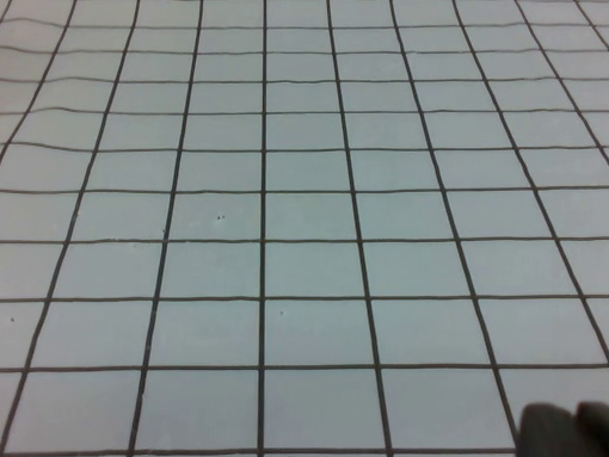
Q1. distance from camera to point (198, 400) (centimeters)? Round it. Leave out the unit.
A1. 32

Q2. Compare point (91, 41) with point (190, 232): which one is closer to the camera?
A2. point (190, 232)

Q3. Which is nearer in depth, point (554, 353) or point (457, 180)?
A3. point (554, 353)

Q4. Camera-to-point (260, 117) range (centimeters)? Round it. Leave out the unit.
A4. 49

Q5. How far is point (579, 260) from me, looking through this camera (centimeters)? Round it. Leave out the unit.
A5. 41

